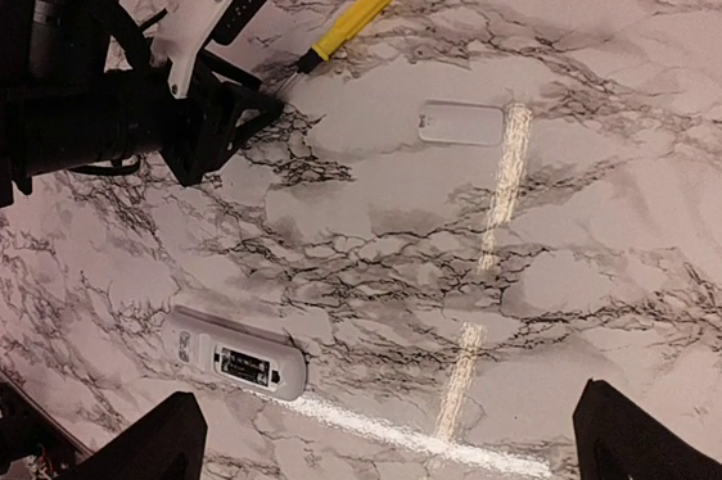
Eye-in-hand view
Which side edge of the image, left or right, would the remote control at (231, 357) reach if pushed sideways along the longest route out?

right

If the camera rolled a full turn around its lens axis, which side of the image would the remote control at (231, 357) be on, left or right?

left

